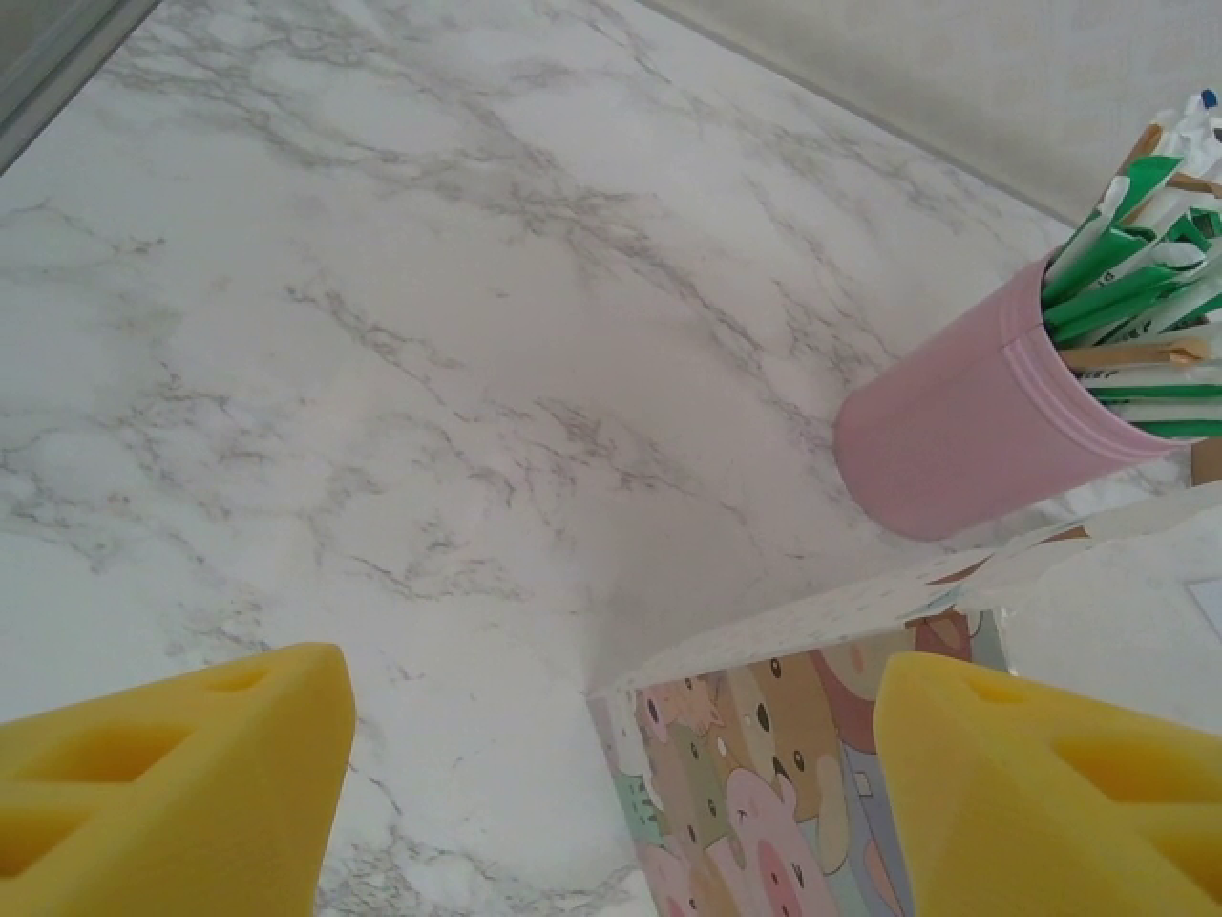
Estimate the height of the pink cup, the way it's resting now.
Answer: 15 cm
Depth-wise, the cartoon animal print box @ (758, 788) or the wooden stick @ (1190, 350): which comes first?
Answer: the cartoon animal print box
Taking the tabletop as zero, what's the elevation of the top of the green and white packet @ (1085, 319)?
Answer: 22 cm
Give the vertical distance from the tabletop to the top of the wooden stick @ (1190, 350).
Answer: 21 cm
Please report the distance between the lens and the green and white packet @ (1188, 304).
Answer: 26 cm
